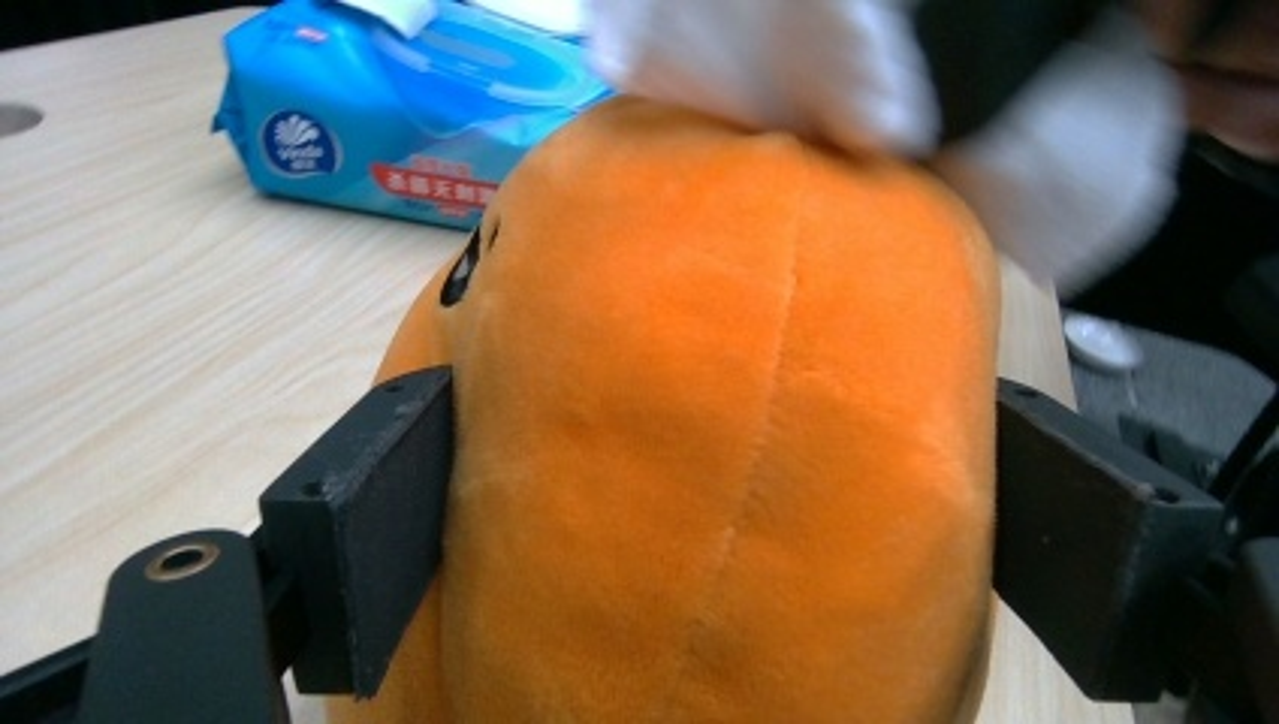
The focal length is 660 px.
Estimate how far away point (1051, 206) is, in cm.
9.3
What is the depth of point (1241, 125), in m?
0.15
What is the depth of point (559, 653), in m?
0.07
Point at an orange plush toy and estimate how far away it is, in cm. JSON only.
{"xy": [707, 318], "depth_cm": 7.0}
